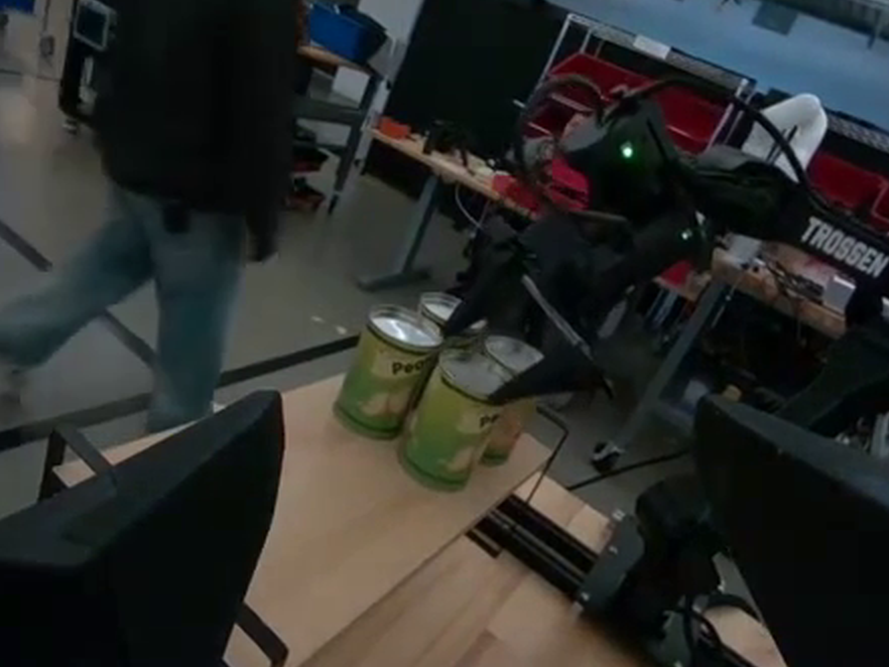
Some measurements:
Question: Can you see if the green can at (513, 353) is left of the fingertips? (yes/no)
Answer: no

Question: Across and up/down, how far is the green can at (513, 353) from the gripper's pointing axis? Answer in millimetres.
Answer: right 46 millimetres, then down 158 millimetres

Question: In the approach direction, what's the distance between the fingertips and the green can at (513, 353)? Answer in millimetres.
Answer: 406 millimetres

